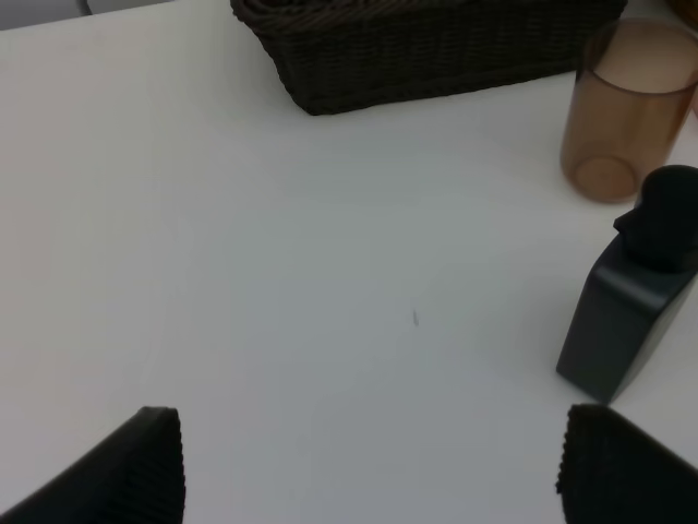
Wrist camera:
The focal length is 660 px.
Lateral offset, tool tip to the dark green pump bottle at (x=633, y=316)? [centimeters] My estimate is 11.5 centimeters to the right.
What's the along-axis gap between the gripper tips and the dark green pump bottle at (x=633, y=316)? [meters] That'd be 0.149 meters.
